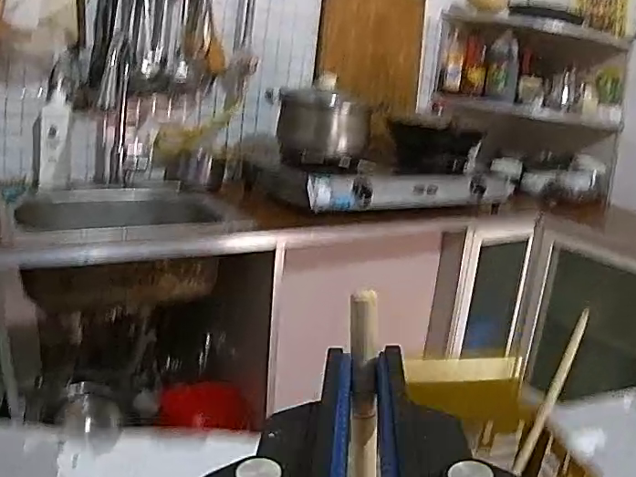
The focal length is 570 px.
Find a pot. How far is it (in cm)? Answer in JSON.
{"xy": [323, 125], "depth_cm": 137.2}
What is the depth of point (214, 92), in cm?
152.8
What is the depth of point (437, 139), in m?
1.591
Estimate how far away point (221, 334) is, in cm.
140.3
